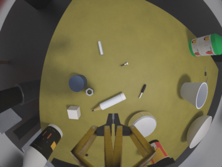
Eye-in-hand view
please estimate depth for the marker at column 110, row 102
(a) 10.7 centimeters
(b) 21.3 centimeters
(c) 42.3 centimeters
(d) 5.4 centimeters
b
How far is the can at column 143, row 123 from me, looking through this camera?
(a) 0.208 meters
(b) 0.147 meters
a
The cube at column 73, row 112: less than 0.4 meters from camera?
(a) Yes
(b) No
a
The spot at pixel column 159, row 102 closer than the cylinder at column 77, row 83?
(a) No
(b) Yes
a
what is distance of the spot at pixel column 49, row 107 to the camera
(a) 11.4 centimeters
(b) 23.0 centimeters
b
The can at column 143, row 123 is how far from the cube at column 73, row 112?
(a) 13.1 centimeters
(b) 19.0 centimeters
b
